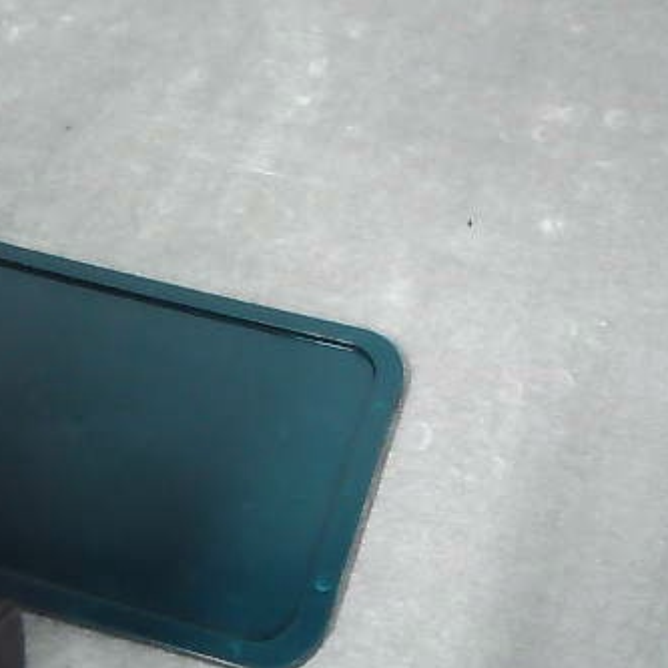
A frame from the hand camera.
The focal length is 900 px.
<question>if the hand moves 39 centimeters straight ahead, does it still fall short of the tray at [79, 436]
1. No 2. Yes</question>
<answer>1. No</answer>
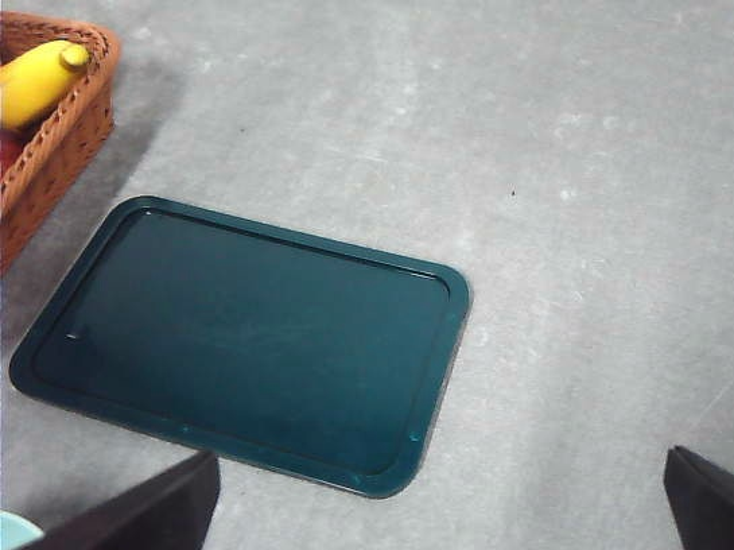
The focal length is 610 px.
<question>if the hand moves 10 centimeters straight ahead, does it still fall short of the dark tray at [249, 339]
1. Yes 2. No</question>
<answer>1. Yes</answer>
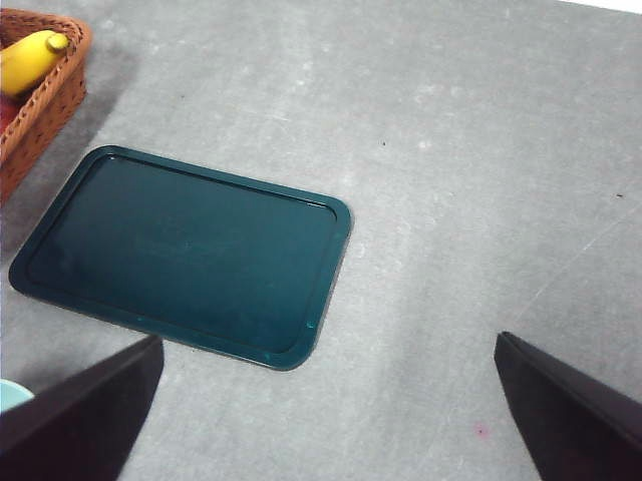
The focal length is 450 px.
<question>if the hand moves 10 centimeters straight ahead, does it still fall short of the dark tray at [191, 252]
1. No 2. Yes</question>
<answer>2. Yes</answer>
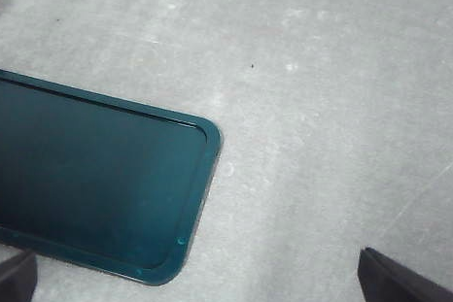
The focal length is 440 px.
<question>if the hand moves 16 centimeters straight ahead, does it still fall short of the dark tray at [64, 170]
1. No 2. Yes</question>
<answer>2. Yes</answer>
